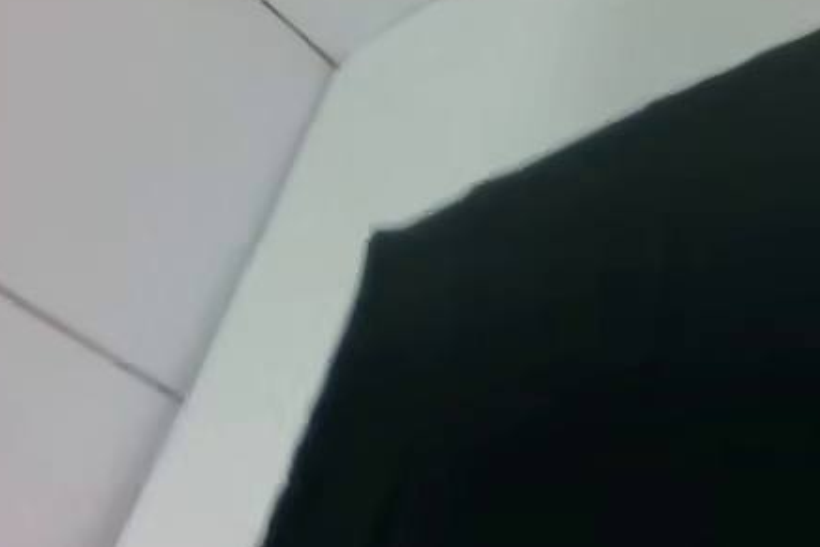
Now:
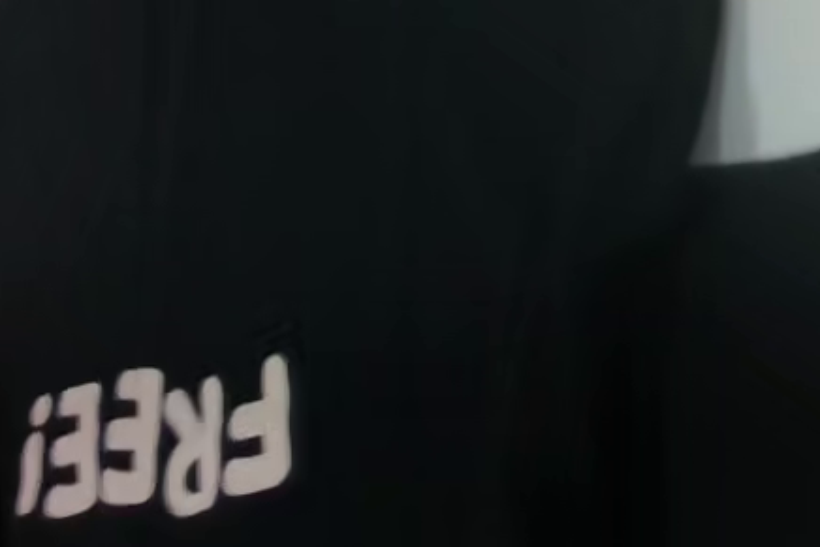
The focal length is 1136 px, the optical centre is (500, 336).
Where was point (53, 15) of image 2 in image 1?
[443, 504]
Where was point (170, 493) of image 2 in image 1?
out of view
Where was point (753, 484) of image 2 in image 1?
out of view
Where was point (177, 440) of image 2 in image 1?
out of view
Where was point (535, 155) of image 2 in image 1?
out of view
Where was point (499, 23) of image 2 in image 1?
out of view
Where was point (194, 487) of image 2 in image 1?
out of view
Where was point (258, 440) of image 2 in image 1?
out of view
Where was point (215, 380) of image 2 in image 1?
out of view
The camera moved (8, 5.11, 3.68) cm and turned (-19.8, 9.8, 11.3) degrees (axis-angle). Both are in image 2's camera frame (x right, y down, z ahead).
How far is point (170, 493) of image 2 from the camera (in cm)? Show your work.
Match in image 1: out of view, so can't triangulate
Estimated depth ≈ 43.4 cm
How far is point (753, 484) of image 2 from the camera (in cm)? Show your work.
Match in image 1: out of view, so can't triangulate
Estimated depth ≈ 29.1 cm
